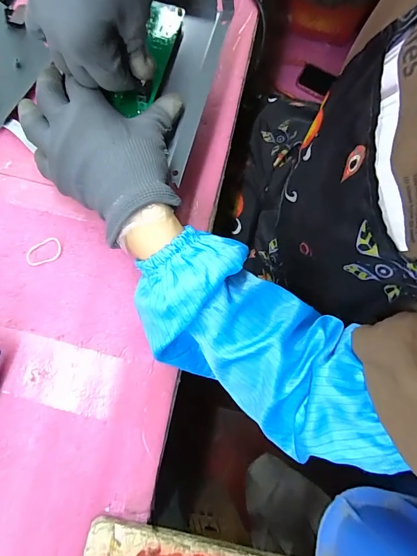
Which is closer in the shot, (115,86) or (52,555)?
(115,86)

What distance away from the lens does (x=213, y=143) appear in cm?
35.7

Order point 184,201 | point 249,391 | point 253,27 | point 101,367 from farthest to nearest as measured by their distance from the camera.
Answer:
point 253,27 > point 184,201 > point 101,367 > point 249,391

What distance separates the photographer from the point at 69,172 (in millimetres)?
240

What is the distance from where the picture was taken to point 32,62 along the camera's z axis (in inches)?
12.63

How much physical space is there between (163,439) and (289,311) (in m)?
0.16

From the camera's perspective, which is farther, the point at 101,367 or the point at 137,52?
the point at 101,367

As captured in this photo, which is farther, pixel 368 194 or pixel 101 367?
pixel 101 367

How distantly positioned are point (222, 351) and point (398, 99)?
7.79 inches

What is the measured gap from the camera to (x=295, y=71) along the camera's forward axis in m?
0.86

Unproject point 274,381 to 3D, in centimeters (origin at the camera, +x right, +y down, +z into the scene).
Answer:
(4.2, 6.8, 24.2)

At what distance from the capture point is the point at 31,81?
0.32 metres

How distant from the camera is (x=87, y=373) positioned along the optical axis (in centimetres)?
30.1

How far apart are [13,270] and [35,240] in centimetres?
3.5

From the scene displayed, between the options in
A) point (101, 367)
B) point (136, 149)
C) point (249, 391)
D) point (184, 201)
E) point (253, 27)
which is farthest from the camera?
point (253, 27)

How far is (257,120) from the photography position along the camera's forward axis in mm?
538

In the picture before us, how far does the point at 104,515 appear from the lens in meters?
0.29

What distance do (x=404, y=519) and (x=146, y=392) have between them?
0.712 feet

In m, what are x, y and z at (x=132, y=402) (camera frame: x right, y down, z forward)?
(-0.072, 0.109, 0.306)

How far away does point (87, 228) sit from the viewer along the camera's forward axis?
32.0 cm

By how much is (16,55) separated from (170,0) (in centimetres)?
17.1

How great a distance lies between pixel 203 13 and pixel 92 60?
6.86 inches

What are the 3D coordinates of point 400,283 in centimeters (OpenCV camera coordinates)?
(12.2, 0.0, 23.6)
